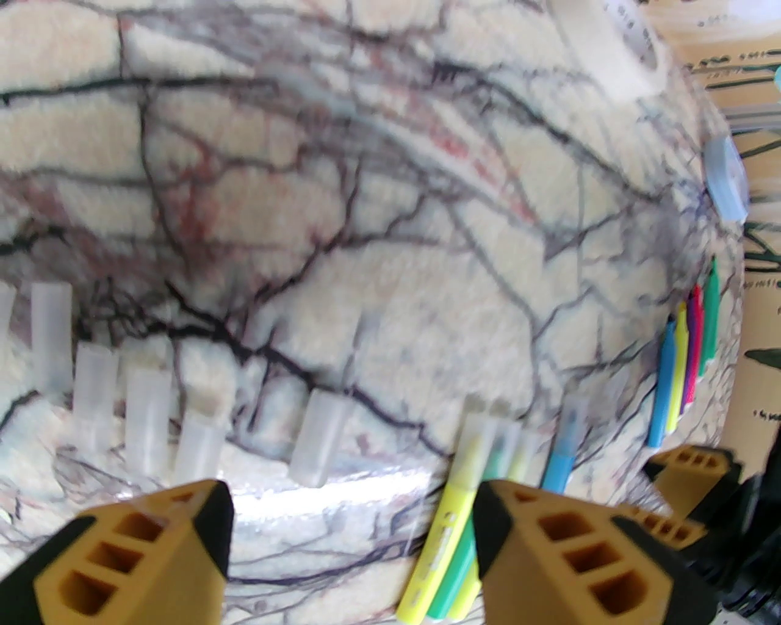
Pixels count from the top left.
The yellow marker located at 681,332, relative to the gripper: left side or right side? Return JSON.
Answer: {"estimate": "right"}
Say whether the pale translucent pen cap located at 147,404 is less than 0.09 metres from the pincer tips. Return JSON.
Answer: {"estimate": true}
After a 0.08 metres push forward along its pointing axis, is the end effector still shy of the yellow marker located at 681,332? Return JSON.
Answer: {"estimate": true}
